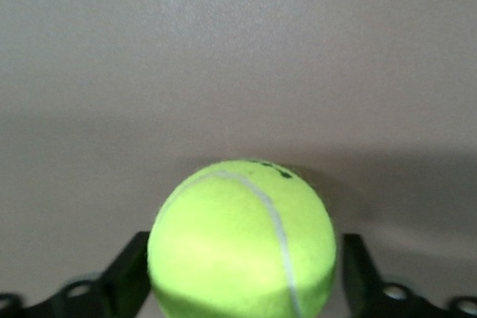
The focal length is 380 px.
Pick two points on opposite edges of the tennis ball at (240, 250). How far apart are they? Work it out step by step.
Real span ≈ 6.4 cm
Endpoints: (147, 250), (334, 250)
Span in the image = 334 - 147 = 187 px
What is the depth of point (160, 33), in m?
0.17
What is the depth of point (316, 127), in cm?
15.9
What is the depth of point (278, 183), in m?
0.13
